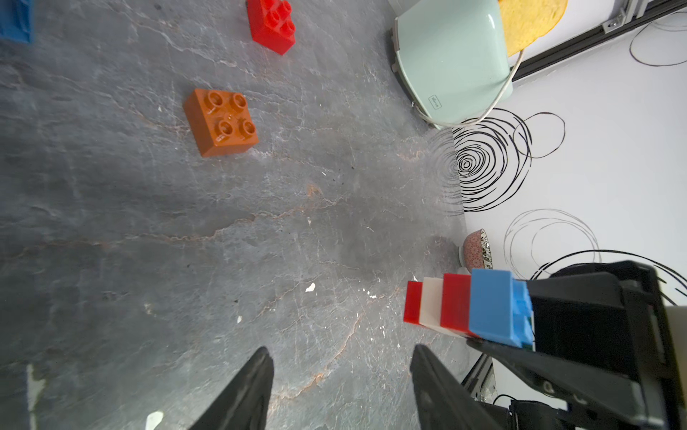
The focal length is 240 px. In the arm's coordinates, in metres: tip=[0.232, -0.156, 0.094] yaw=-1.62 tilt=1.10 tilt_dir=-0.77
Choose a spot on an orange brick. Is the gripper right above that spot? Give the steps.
Orange brick: pixel (223, 127)
Spot straight below the gripper: (229, 330)
Error right in the image: about -0.027 m
Error up in the image: about 0.111 m
Image right, in the arm's axes = (cos(yaw), sin(yaw)) = (cos(-1.62), sin(-1.62)) = (-0.049, -0.999)
Image up, in the arm's axes = (-sin(yaw), cos(yaw)) = (0.999, -0.049)
Move = error right * image right + error up * image up = -0.027 * (-0.049, -0.999) + 0.111 * (0.999, -0.049) = (0.112, 0.022) m
New position = tip + move = (0.232, -0.156) + (0.112, 0.022) = (0.344, -0.134) m
Distance to move = sqrt(0.112^2 + 0.022^2) = 0.114 m
Lined up (within 0.02 m)? 0.114 >= 0.02, so no
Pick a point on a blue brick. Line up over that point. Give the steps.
Blue brick: pixel (499, 294)
Spot straight below the gripper: (229, 330)
Error right in the image: about 0.069 m
Error up in the image: about 0.020 m
Image right, in the arm's axes = (cos(yaw), sin(yaw)) = (cos(-1.62), sin(-1.62)) = (-0.049, -0.999)
Image up, in the arm's axes = (-sin(yaw), cos(yaw)) = (0.999, -0.049)
Move = error right * image right + error up * image up = 0.069 * (-0.049, -0.999) + 0.020 * (0.999, -0.049) = (0.017, -0.070) m
New position = tip + move = (0.232, -0.156) + (0.017, -0.070) = (0.249, -0.226) m
Distance to move = sqrt(0.017^2 + (-0.070)^2) = 0.072 m
Lined up already (within 0.02 m)? 0.072 >= 0.02, so no
